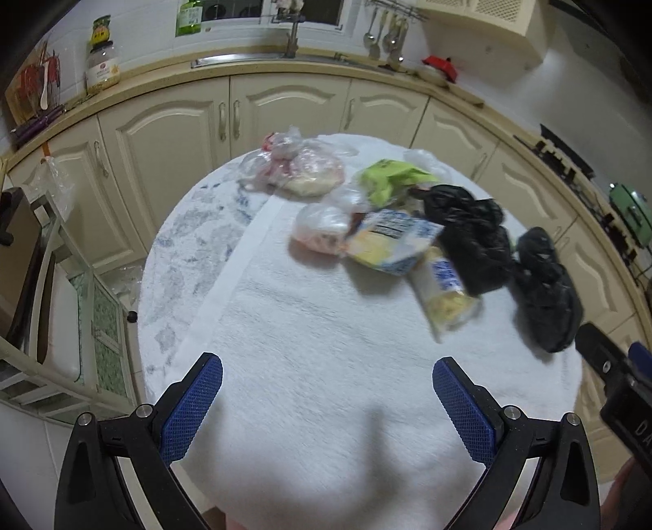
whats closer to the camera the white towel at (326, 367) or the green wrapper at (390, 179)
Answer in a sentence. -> Of the white towel at (326, 367) and the green wrapper at (390, 179), the shallower in depth is the white towel.
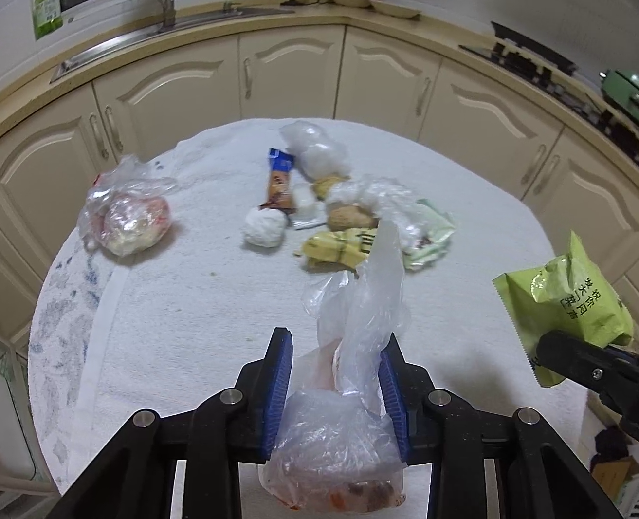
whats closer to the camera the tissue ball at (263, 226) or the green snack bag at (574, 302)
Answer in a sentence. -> Of the tissue ball at (263, 226) and the green snack bag at (574, 302), the shallower in depth is the green snack bag.
